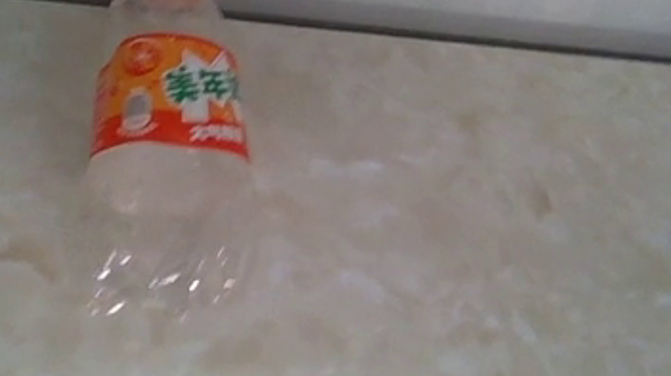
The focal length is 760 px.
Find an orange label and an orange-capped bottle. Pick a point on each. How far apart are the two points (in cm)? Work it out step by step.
Orange label: pixel (171, 86), depth ~ 24.7 cm
Orange-capped bottle: pixel (171, 176), depth ~ 24.3 cm
Difference in the image plane ~ 2.9 cm
Depth difference = 24.7 - 24.3 = 0.4 cm
Total distance = sqrt(difference in the image plane**2 + depth difference**2) = sqrt(2.9**2 + 0.4**2) = 2.9 cm
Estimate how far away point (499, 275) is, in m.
0.319
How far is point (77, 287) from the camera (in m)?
0.268
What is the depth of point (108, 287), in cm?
25.8
